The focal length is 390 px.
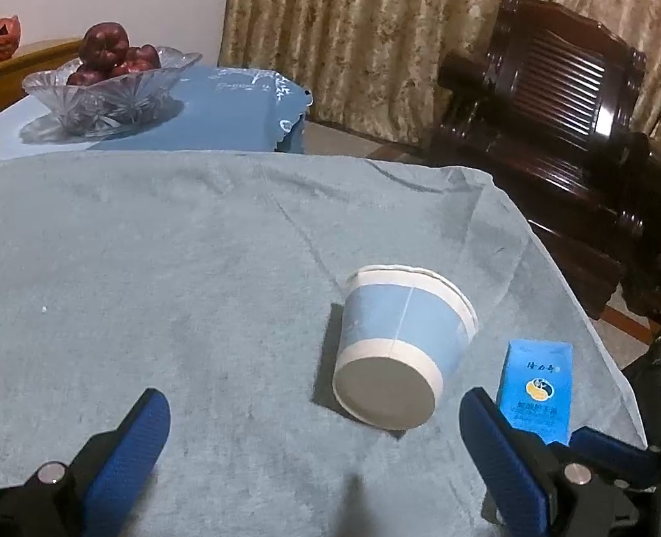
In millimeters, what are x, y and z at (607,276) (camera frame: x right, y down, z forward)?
(900, 13, 1046)

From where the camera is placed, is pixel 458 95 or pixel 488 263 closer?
pixel 488 263

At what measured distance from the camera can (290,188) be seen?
0.34m

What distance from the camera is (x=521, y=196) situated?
1.10 metres

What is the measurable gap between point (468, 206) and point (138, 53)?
1.601ft

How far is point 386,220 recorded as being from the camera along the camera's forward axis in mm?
335

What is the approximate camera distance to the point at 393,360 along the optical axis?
158mm

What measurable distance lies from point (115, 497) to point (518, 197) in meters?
1.25

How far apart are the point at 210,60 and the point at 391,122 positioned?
118.3 cm

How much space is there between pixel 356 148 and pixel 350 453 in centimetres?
187.7

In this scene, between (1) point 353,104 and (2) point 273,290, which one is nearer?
(2) point 273,290

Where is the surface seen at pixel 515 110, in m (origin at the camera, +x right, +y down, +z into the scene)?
(0.786, -0.678, 1.441)

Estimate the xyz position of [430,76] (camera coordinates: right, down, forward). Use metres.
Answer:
(0.516, -0.989, 1.797)

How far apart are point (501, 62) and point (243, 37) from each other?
150.7 centimetres

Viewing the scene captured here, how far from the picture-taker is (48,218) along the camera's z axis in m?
0.28

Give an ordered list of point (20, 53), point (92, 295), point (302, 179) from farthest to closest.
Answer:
point (20, 53) → point (302, 179) → point (92, 295)

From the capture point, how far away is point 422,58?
1.76 m

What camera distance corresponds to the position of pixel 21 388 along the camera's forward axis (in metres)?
0.16

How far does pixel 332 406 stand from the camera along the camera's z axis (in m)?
0.19

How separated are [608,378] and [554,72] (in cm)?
165.1

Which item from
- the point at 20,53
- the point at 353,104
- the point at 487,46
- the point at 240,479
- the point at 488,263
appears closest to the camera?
the point at 240,479

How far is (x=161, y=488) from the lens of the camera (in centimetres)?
14.2

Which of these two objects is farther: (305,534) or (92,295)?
(92,295)
